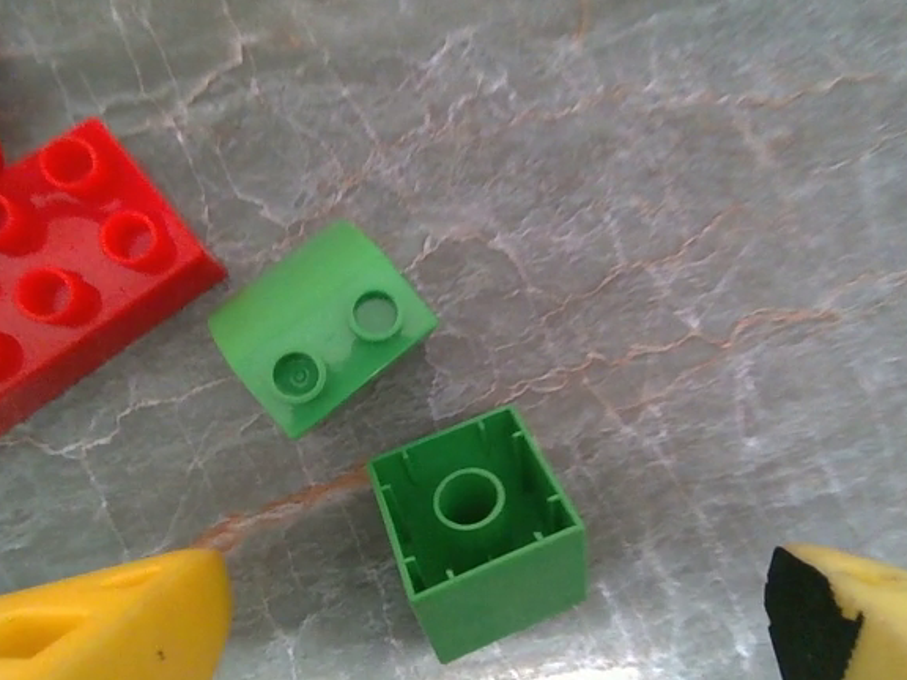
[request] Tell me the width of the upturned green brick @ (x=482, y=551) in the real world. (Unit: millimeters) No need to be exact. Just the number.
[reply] 31
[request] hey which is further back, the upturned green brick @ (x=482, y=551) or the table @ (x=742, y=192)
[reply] table
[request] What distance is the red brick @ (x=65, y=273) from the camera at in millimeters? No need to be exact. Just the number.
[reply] 101
